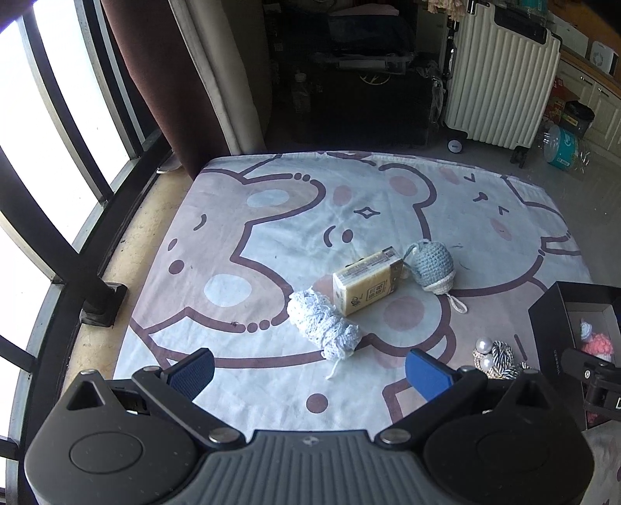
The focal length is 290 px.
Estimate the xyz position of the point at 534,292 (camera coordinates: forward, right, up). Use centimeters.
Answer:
(31.9, 31.7, -1.2)

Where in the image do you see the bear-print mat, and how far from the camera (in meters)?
(349, 202), 0.420 meters

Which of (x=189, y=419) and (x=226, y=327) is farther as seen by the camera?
(x=226, y=327)

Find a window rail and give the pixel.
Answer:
(66, 249)

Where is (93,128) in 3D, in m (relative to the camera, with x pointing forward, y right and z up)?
(0.340, -0.372, 0.267)

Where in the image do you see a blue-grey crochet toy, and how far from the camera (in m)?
[431,266], 0.298 m

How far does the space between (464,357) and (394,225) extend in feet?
0.666

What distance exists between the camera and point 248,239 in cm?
39.4

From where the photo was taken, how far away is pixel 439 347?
0.958ft

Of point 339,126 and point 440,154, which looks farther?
point 440,154

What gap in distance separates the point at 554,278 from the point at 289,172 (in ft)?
1.533

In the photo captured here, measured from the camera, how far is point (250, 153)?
517mm

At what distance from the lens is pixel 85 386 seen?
0.071 m

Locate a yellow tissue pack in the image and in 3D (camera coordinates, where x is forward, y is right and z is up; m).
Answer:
(367,282), at (0.285, 0.057, 0.002)

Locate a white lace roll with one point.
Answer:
[324, 326]

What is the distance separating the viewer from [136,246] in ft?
1.610

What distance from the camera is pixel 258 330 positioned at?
0.318 meters

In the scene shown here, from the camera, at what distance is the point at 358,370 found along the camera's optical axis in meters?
0.286

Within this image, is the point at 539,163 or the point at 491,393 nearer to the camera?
the point at 491,393

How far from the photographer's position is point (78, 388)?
6.8 centimetres

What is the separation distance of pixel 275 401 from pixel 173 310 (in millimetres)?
178

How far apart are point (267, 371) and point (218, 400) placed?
62 millimetres
